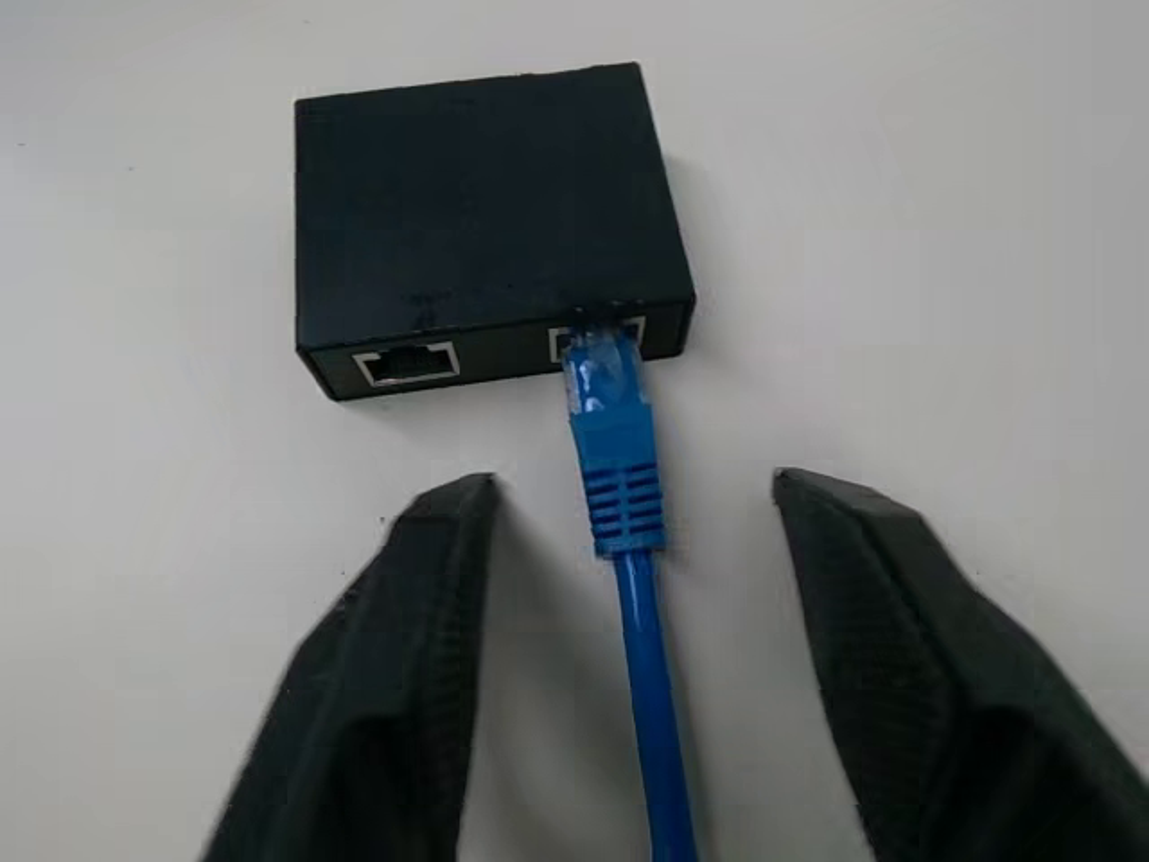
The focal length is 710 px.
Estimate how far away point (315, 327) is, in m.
0.095
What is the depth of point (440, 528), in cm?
8.2
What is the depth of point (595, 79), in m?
0.110
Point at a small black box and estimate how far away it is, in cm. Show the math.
Pixel: (476, 216)
Edges: (297, 253), (672, 206)
Apparent span = sqrt((672 - 297)^2 + (253 - 206)^2) = 378 px
True span: about 5.4 cm
Depth = focal length * true span / apparent span = 710 * 5.4 / 378 = 10.1 cm
